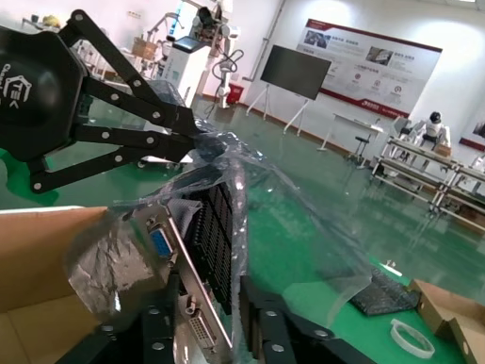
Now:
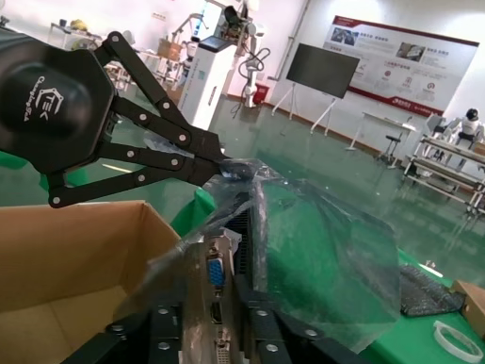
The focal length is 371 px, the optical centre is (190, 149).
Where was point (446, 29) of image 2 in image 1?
[412, 35]
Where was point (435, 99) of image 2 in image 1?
[401, 102]
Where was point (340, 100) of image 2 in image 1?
[312, 101]
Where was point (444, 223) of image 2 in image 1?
[409, 222]
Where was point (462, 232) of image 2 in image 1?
[425, 230]
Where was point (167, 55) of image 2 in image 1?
[142, 54]
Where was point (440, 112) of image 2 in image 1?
[406, 115]
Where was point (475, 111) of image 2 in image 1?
[438, 114]
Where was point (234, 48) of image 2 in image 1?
[208, 49]
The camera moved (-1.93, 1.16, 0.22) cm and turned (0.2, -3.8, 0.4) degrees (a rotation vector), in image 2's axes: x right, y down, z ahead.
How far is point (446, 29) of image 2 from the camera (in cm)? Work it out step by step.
Same point in image 1: (412, 35)
Lens distortion: small
Corrected for the turn = (412, 35) rotated by (-0.2, 3.8, -0.4) degrees = (446, 30)
Shift in y = 30 - 29 = 1 px, too small to triangulate
Depth: about 668.0 cm
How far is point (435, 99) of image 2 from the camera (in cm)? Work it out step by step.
Same point in image 1: (401, 102)
Lens distortion: small
Corrected for the turn = (401, 102) rotated by (-0.2, 3.8, -0.4) degrees = (434, 100)
Shift in x = 434 - 435 = -1 px, too small to triangulate
Depth: about 672.5 cm
